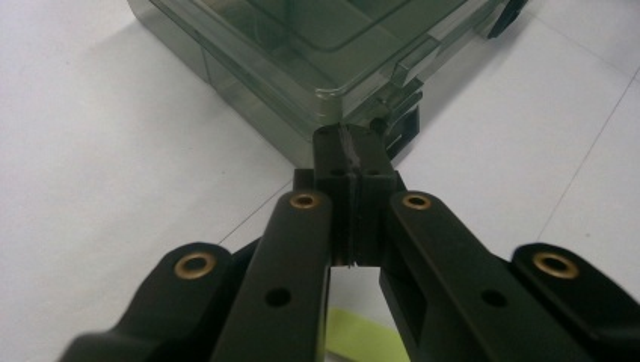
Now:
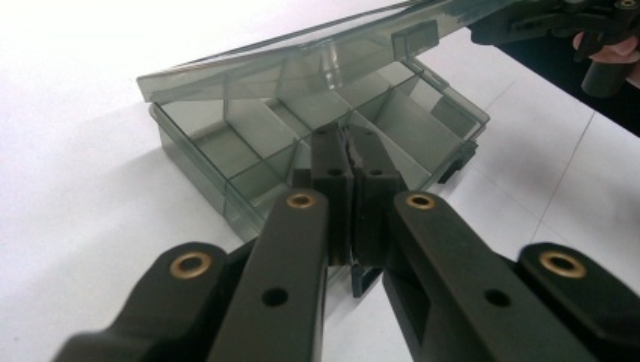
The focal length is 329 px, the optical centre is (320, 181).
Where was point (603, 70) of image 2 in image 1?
out of view
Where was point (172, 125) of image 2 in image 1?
out of view
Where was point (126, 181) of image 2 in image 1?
[98, 60]
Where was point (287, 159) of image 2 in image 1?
[282, 3]
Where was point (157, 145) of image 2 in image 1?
[131, 19]
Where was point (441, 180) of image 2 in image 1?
[492, 32]
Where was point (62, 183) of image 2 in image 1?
[25, 65]
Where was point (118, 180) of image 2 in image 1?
[89, 59]
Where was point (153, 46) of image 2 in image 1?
out of view
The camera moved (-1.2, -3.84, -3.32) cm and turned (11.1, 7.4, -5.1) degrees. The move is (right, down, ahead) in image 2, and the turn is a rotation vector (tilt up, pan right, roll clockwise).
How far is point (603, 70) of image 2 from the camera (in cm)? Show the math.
Same point in image 1: out of view, so can't triangulate
Depth by eye ≈ 23.6 cm
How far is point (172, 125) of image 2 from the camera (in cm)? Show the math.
Same point in image 1: out of view, so can't triangulate
Depth by eye ≈ 16.2 cm
